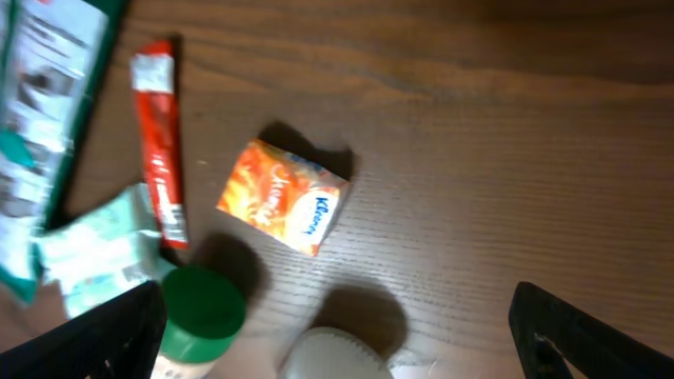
Give me the width of the glossy red stick sachet, please. Measure in metres. Leave out the unit. 0.026
Let me know the length of the glossy red stick sachet. Measure in metres. Leave out the unit. 0.151
How far should the jaws open to grab the small orange tissue pack, in metres? Leave out the unit. 0.071
